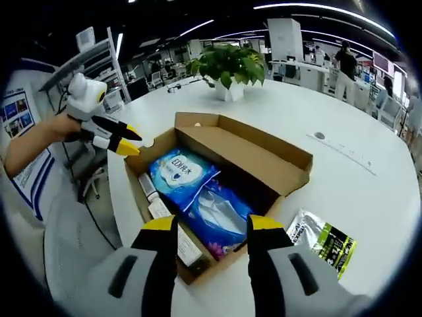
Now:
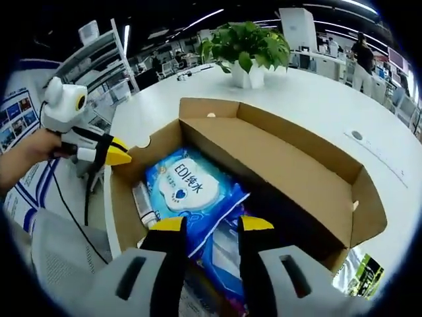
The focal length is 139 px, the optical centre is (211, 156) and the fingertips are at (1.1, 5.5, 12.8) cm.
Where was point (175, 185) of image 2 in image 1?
[172, 171]
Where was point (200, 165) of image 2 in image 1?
[189, 158]
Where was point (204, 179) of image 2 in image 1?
[192, 166]
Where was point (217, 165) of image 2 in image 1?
[201, 157]
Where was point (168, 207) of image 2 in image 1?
[168, 185]
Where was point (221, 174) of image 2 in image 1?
[204, 162]
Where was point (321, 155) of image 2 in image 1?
[279, 151]
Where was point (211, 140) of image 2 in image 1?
[197, 141]
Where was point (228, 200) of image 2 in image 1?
[207, 176]
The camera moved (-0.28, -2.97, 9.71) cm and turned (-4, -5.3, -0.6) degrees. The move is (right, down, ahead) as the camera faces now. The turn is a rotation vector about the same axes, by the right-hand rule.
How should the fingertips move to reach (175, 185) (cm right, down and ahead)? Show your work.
Match in image 1: (172, 171)
Lens distortion: small
Without the rotation = (172, 171) rotated by (4, 5.3, 0.6) degrees = (186, 161)
Disparity in y = 161 - 185 = -24 px
Pixels from centre = 161 - 156 = 5 px
Depth = (focal length × move down - pixels from centre × move ahead) / disparity = (139 × (-2.97) - 5 × 9.71) / (-24) = (-412.83 - 48.55) / (-24) = -461.38 / (-24) = 19.2 cm
Right of the camera ≈ -5.3 cm
Down from the camera ≈ 4.2 cm
Offset = (right, down, depth) - fingertips = (-5.3, 4.2, 19.2) - (1.1, 5.5, 12.8) = (-6.4, -1.3, 6.4) cm
Would closing now pinch that exact spot? no
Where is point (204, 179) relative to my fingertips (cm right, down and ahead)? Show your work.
Match in image 1: (192, 166)
Lens distortion: small
Without the rotation = (192, 166) rotated by (4, 5.3, 0.6) degrees = (205, 156)
Disparity in y = 156 - 179 = -23 px
Pixels from centre = 156 - 156 = 0 px
Depth = (focal length × move down - pixels from centre × move ahead) / disparity = (139 × (-2.97) - 0 × 9.71) / (-23) = (-412.83 - 0) / (-23) = -412.83 / (-23) = 17.9 cm
Right of the camera = (x - centre x) × depth / focal length = (204 - 211) × 17.9 / 139 = -0.9 cm
Down from the camera = (y - centre y) × depth / focal length = (179 - 156) × 17.9 / 139 = 3.0 cm
Offset = (right, down, depth) - fingertips = (-0.9, 3.0, 17.9) - (1.1, 5.5, 12.8) = (-2.0, -2.5, 5.1) cm
Would closing now pinch that exact spot? no
